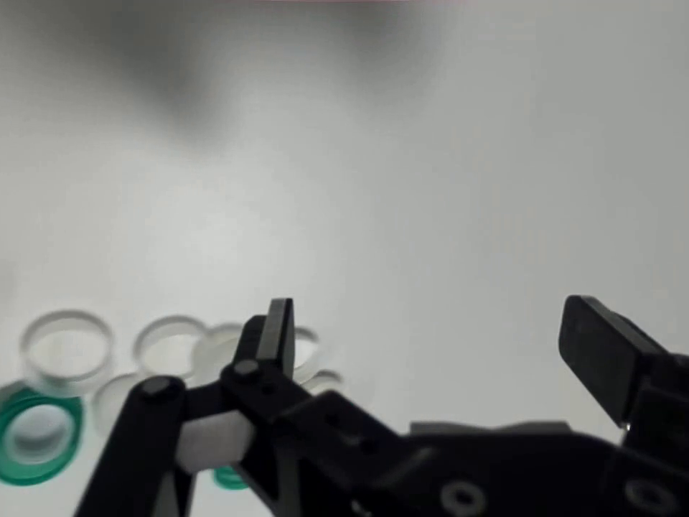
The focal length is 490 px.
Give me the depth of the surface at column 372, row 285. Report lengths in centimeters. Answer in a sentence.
Relative to the camera, the surface at column 372, row 285 sits at a depth of 29.1 cm.
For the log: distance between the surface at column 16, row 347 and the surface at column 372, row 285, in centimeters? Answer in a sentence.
The real-world distance between the surface at column 16, row 347 and the surface at column 372, row 285 is approximately 18.5 cm.
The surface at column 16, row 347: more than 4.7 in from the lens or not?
yes
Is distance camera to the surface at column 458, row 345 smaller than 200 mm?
no
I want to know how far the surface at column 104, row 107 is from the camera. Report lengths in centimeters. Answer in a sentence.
The estimated depth of the surface at column 104, row 107 from the camera is 20.0 cm.
